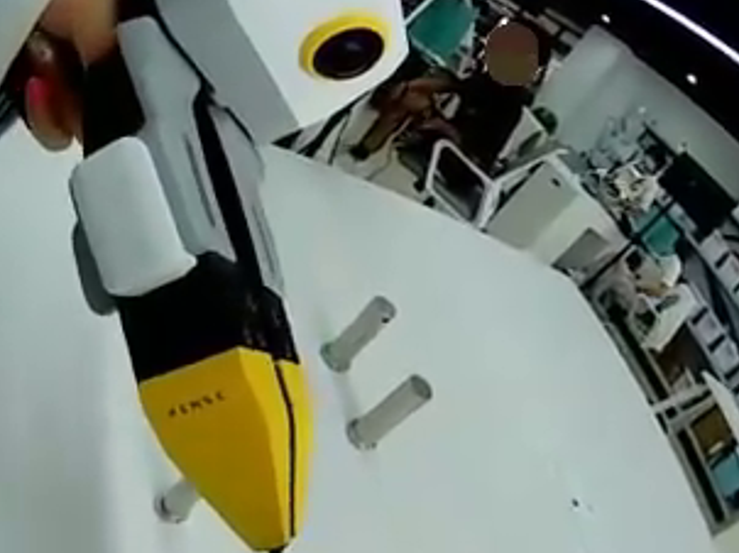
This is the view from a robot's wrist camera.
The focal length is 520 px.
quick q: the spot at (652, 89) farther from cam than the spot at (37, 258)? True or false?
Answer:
True
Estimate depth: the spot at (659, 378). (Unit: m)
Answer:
4.428
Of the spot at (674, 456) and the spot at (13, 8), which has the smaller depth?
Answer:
spot at (13, 8)
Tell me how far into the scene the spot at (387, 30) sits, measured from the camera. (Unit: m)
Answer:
0.141
